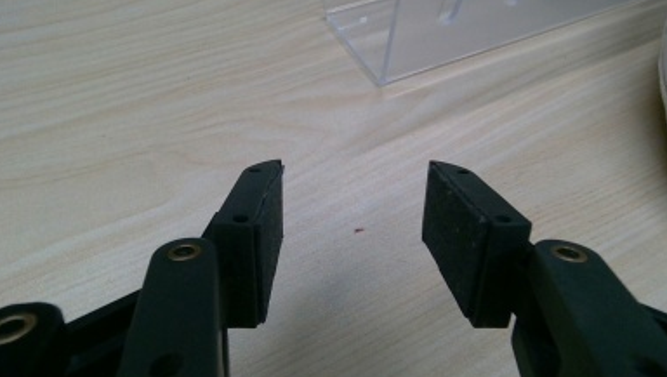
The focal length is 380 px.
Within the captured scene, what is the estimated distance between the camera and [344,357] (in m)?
0.12

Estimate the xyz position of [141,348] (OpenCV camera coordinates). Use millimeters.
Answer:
(-25, 21, 49)

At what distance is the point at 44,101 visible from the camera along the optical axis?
17.6 cm

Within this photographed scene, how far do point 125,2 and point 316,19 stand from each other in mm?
115

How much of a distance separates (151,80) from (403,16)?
12.6 centimetres

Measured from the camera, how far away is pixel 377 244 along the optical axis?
0.473 ft

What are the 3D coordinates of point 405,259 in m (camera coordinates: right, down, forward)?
(0.027, 0.026, 0.140)

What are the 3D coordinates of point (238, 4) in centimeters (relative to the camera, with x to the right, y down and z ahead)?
(-5.8, -11.2, 22.8)

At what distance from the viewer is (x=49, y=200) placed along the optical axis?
0.483ft

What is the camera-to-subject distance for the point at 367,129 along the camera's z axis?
17.8 centimetres

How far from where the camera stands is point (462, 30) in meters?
0.19

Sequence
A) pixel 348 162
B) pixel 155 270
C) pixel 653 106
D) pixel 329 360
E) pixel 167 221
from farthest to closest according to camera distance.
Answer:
pixel 653 106 → pixel 348 162 → pixel 167 221 → pixel 329 360 → pixel 155 270

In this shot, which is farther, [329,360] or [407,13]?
[407,13]

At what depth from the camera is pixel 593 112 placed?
0.19 m

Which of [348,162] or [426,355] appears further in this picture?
[348,162]

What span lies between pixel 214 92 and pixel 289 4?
8.6cm

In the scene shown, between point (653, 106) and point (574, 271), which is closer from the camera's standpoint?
point (574, 271)

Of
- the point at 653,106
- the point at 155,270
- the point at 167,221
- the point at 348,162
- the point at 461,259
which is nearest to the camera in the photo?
the point at 155,270

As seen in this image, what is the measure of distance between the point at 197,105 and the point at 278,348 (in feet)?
0.39

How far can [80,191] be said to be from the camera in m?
0.15

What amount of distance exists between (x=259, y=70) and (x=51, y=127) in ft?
0.33

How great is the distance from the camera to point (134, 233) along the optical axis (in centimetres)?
14.2

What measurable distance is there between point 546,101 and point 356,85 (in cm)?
9.9
